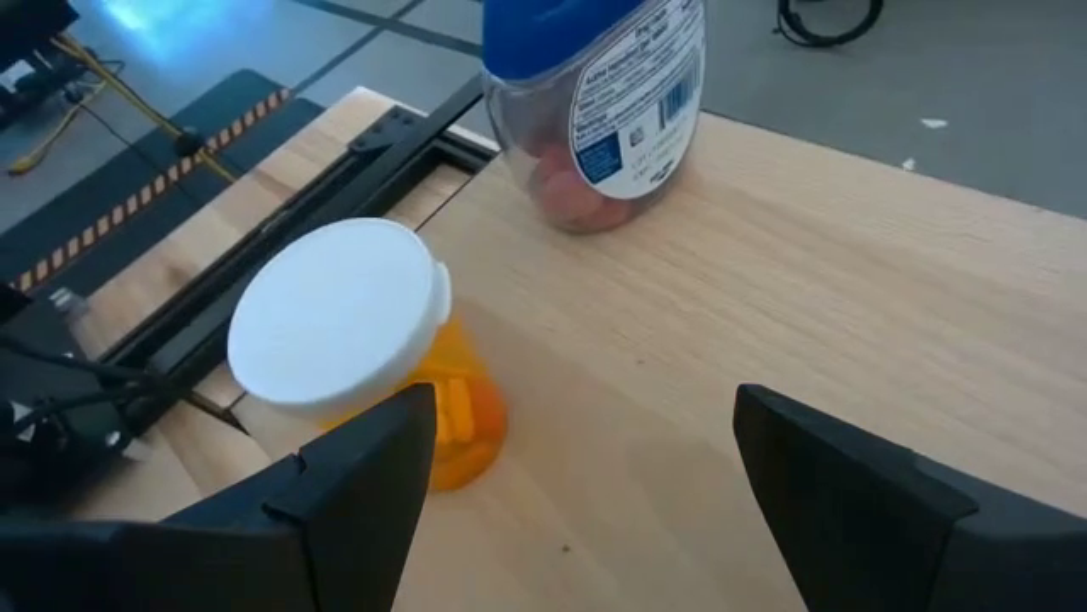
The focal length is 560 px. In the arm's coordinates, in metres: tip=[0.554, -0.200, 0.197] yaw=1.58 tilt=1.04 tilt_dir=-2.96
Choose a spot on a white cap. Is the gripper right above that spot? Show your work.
White cap: at (340, 347)
Where the gripper would land: (628, 485)
Gap right in the image ≈ -0.045 m
Gap up in the image ≈ 0.008 m
Image right, in the arm's axes = (cos(yaw), sin(yaw)) = (cos(1.58), sin(1.58)) = (-0.009, 1.000)
Image up, in the arm's axes = (-sin(yaw), cos(yaw)) = (-1.000, -0.009)
Move = gap right * image right + gap up * image up = -0.045 * (-0.009, 1.000) + 0.008 * (-1.000, -0.009) = (-0.008, -0.045) m
New position = tip + move = (0.554, -0.200) + (-0.008, -0.045) = (0.546, -0.245) m
Length of the move = sqrt((-0.008)^2 + (-0.045)^2) = 0.046 m
Lined up (within 0.02 m)? 0.046 >= 0.02, so no
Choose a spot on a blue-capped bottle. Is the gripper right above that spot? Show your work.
Blue-capped bottle: at (593, 102)
Where the gripper would land: (628, 485)
Gap right in the image ≈ 0.007 m (measured in the arm's xy plane; from this camera angle, the point appears left of the landing spot)
Gap up in the image ≈ 0.087 m
Image right, in the arm's axes = (cos(yaw), sin(yaw)) = (cos(1.58), sin(1.58)) = (-0.009, 1.000)
Image up, in the arm's axes = (-sin(yaw), cos(yaw)) = (-1.000, -0.009)
Move = gap right * image right + gap up * image up = 0.007 * (-0.009, 1.000) + 0.087 * (-1.000, -0.009) = (-0.087, 0.006) m
New position = tip + move = (0.554, -0.200) + (-0.087, 0.006) = (0.467, -0.194) m
Length of the move = sqrt((-0.087)^2 + 0.006^2) = 0.087 m
Lined up (within 0.02 m)? 0.087 >= 0.02, so no
